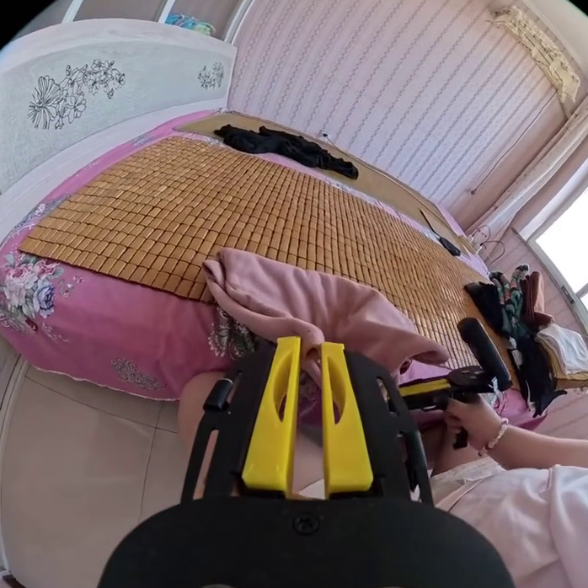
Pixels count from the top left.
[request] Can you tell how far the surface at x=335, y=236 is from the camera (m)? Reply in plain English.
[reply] Relative to the camera, the surface at x=335, y=236 sits at a depth of 0.660 m.
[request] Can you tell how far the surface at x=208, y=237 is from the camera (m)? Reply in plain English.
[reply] Relative to the camera, the surface at x=208, y=237 sits at a depth of 0.470 m.
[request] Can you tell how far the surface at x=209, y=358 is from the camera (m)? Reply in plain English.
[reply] Relative to the camera, the surface at x=209, y=358 sits at a depth of 0.327 m.
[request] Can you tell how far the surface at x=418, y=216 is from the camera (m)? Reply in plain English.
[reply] Relative to the camera, the surface at x=418, y=216 sits at a depth of 1.243 m.
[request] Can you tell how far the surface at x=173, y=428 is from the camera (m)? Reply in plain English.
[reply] Relative to the camera, the surface at x=173, y=428 sits at a depth of 0.576 m.
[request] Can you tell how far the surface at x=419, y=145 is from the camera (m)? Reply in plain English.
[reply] Relative to the camera, the surface at x=419, y=145 sits at a depth of 1.537 m.
